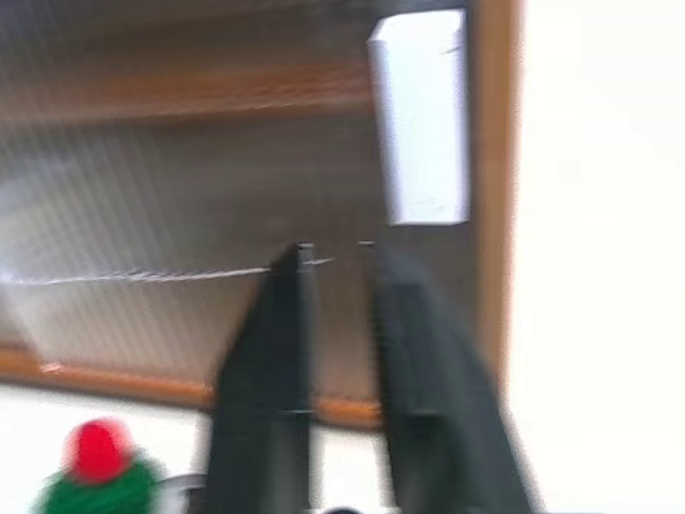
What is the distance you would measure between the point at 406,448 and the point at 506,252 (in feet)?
0.56

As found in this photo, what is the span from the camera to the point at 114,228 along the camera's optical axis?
270 mm

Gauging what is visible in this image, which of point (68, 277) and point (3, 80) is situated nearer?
point (3, 80)

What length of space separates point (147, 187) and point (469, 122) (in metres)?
0.14

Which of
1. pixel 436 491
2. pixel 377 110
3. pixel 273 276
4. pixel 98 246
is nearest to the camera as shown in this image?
pixel 436 491

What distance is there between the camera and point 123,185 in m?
0.25

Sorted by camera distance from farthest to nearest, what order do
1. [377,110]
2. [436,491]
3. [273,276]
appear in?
[377,110] > [273,276] > [436,491]

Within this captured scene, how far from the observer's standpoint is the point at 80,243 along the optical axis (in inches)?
10.99

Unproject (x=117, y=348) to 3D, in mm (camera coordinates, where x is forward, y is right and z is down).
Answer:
(319, -126, 51)

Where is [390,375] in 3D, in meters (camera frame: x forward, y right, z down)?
(0.083, 0.007, 0.016)

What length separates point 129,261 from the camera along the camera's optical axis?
0.28 meters

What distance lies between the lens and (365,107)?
8.11 inches

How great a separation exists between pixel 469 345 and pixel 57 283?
27.1 centimetres

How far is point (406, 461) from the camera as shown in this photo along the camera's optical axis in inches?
3.07

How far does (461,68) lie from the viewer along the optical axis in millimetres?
193

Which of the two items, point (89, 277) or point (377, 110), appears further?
point (89, 277)

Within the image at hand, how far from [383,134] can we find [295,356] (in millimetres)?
140

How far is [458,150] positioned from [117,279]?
18.2cm

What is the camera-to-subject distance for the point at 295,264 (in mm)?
106

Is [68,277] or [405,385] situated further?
[68,277]

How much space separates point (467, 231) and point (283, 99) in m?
0.09

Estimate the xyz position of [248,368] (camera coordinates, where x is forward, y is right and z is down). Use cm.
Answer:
(8.3, -1.3, 1.6)

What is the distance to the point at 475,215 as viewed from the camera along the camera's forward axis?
226 mm
